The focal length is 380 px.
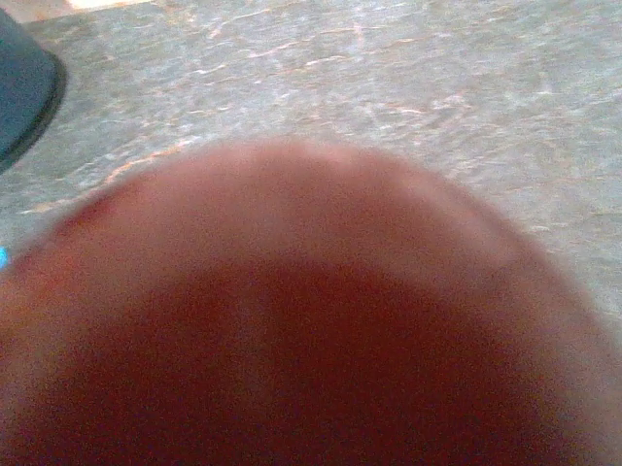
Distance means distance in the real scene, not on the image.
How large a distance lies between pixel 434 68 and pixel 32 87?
41.7 centimetres

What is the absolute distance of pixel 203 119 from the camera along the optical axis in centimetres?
36.7

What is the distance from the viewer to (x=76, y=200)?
1.183 ft

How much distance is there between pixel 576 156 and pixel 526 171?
0.115ft

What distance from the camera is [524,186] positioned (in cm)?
26.1

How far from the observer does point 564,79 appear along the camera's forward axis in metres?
0.292

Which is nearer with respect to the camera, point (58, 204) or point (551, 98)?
point (551, 98)

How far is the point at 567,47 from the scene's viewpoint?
0.997 ft

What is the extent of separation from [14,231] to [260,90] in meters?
0.273

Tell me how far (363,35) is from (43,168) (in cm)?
35.4

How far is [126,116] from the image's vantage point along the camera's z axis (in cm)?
39.8

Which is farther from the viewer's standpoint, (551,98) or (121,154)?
(121,154)

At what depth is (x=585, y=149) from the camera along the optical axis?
26.2 centimetres

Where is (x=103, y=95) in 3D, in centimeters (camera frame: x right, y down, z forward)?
(-23.8, -15.1, 42.4)

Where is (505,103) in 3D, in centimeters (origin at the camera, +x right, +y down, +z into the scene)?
(14.9, -9.9, 29.4)

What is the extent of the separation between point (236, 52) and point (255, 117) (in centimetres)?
10.1

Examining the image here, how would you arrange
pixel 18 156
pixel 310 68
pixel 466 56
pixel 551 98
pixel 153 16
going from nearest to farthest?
pixel 551 98, pixel 466 56, pixel 310 68, pixel 18 156, pixel 153 16

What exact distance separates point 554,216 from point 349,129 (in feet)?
0.542

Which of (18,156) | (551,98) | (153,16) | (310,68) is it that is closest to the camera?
(551,98)

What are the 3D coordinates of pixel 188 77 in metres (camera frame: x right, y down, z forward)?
(-0.135, -0.162, 0.402)

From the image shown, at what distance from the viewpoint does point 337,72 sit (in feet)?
1.155

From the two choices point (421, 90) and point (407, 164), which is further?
point (421, 90)

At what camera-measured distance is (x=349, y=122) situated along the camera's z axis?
32.2cm
